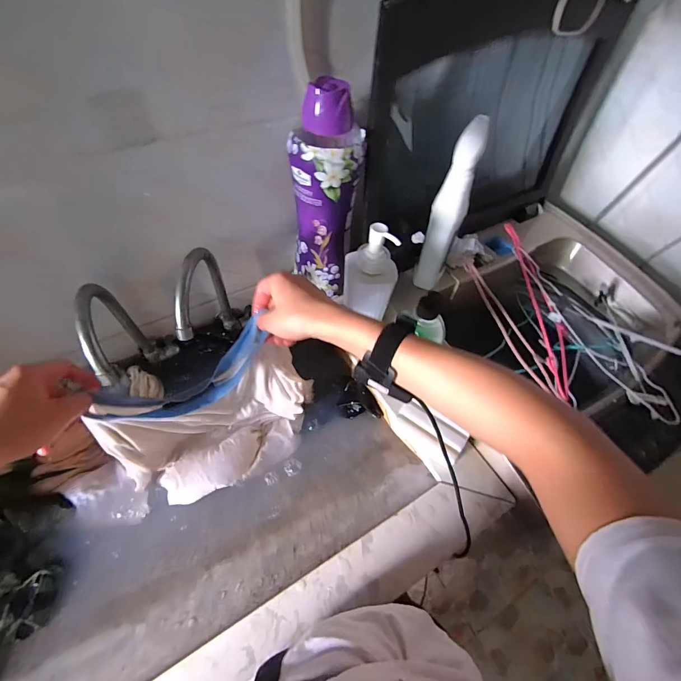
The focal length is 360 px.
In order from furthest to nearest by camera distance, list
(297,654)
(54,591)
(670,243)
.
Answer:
(670,243) → (54,591) → (297,654)

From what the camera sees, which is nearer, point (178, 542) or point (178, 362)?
point (178, 542)

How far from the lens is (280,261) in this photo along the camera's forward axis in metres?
0.698

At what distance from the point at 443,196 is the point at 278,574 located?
580 mm

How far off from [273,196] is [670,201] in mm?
864

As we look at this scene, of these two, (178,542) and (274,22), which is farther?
(178,542)

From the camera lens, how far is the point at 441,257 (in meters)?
0.593

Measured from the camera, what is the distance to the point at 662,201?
0.797 m

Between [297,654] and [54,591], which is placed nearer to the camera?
[297,654]

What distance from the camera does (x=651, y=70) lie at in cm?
70.8

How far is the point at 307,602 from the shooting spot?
1.404 feet

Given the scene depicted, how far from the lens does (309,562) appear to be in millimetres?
480

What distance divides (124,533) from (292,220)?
56.9cm

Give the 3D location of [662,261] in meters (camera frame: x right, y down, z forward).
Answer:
(0.780, -0.191, 0.860)

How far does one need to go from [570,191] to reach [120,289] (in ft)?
3.511

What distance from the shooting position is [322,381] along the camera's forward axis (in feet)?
2.254

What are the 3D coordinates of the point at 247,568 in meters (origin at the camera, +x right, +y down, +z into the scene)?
(-0.126, 0.308, 0.480)

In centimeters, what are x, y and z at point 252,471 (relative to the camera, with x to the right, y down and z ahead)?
(-14.4, 21.3, 57.9)

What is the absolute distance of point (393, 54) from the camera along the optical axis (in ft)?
1.451

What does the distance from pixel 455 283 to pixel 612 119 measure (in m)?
0.555

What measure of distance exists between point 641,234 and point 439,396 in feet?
2.953

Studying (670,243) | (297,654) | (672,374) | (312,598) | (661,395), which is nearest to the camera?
(297,654)

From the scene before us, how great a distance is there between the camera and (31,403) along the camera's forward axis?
0.981 feet
